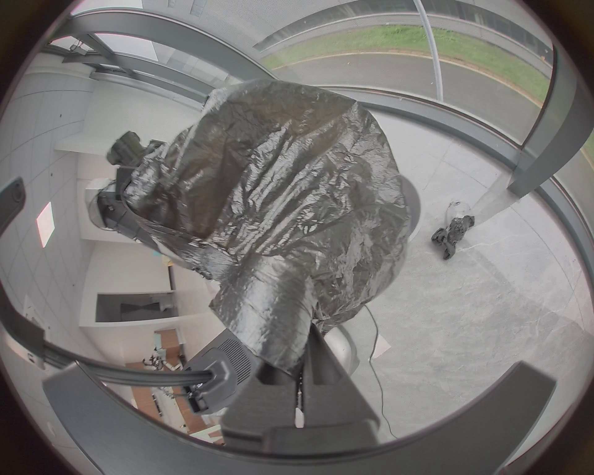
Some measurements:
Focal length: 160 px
Prompt: What is the Euclidean distance between point x=412, y=284 and point x=387, y=309? Report lengths in centimeters. Format: JSON
Response: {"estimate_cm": 13.4}

Prompt: What's the depth of point x=387, y=309 in this frame? Report lengths in centimeters. Format: JSON
Response: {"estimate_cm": 54.0}

Prompt: How far does the camera sit from point x=412, y=284? Report lengths in centimeters. Format: JSON
Response: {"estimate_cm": 49.2}

